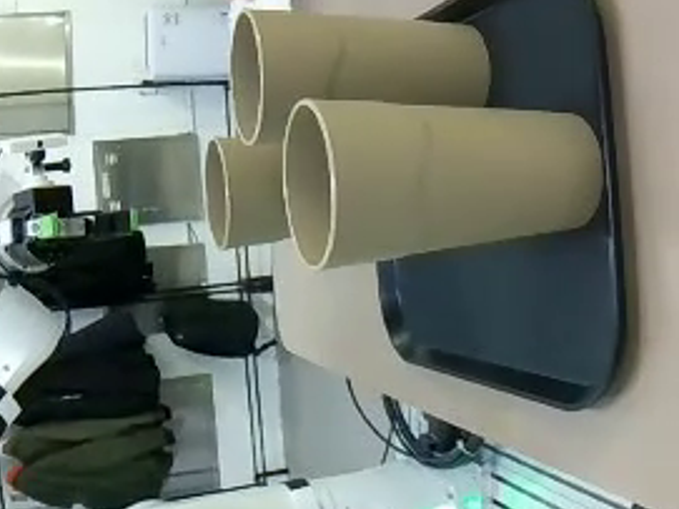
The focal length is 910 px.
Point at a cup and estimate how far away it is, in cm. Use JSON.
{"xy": [387, 179], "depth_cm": 42.6}
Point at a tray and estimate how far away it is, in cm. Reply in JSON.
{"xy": [519, 317], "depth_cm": 58.0}
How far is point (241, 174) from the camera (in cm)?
65.0
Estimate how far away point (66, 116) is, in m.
4.034
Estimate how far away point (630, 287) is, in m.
0.467
